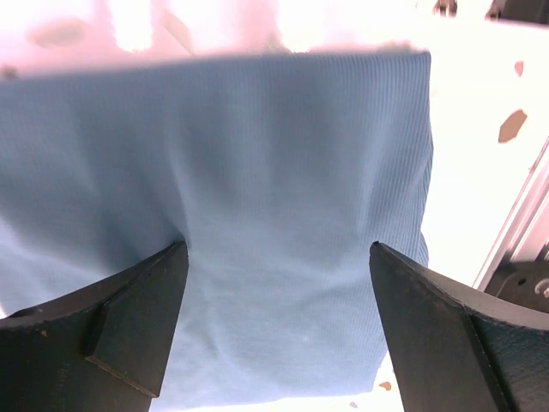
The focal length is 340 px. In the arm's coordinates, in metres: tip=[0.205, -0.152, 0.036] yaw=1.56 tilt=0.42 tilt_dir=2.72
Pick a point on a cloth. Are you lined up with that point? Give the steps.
Cloth: at (280, 163)
Going straight down, the gripper lands at: (272, 233)
Gap right in the picture ~ 0.005 m
Gap up in the picture ~ 0.035 m
Picture right, in the arm's axes = (cos(yaw), sin(yaw)) = (cos(1.56), sin(1.56)) = (0.011, 1.000)
Picture up, in the arm's axes = (-sin(yaw), cos(yaw)) = (-1.000, 0.011)
Move = gap right * picture right + gap up * picture up = 0.005 * (0.011, 1.000) + 0.035 * (-1.000, 0.011) = (-0.035, 0.005) m
Target = tip + move = (0.205, -0.152) + (-0.035, 0.005) = (0.170, -0.147) m
Distance to move = sqrt((-0.035)**2 + 0.005**2) = 0.035 m
Lined up (within 0.02 m)? 0.035 >= 0.02, so no
